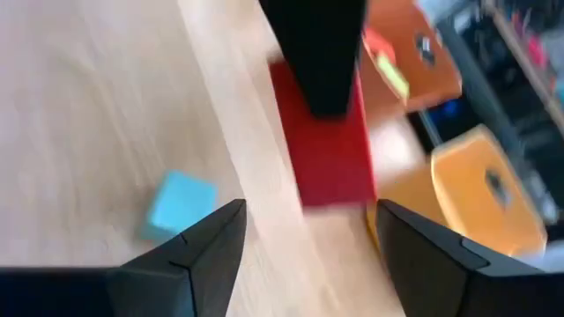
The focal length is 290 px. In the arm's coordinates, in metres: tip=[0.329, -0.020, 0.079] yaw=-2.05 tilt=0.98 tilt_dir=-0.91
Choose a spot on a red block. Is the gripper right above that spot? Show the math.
Red block: pixel (330, 163)
Spot straight below the gripper: (311, 208)
Error right in the image ≈ -0.001 m
Error up in the image ≈ 0.013 m
Image right, in the arm's axes = (cos(yaw), sin(yaw)) = (cos(-2.05), sin(-2.05)) = (-0.461, -0.887)
Image up, in the arm's axes = (-sin(yaw), cos(yaw)) = (0.887, -0.461)
Move = error right × image right + error up × image up = -0.001 × (-0.461, -0.887) + 0.013 × (0.887, -0.461) = (0.012, -0.005) m
Goal = tip + move = (0.329, -0.020) + (0.012, -0.005) = (0.341, -0.025) m
Length of the move = √(0.012² + (-0.005)²) = 0.013 m
Lined up (within 0.02 m)? 0.013 < 0.02, so yes
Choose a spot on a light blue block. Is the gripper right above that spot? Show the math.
Light blue block: pixel (181, 205)
Spot straight below the gripper: (311, 208)
Error right in the image ≈ -0.035 m
Error up in the image ≈ 0.013 m
Image right, in the arm's axes = (cos(yaw), sin(yaw)) = (cos(-2.05), sin(-2.05)) = (-0.461, -0.887)
Image up, in the arm's axes = (-sin(yaw), cos(yaw)) = (0.887, -0.461)
Move = error right × image right + error up × image up = -0.035 × (-0.461, -0.887) + 0.013 × (0.887, -0.461) = (0.028, 0.025) m
Goal = tip + move = (0.329, -0.020) + (0.028, 0.025) = (0.357, 0.005) m
Length of the move = √(0.028² + 0.025²) = 0.038 m
Lined up (within 0.02 m)? 0.038 ≥ 0.02, so no
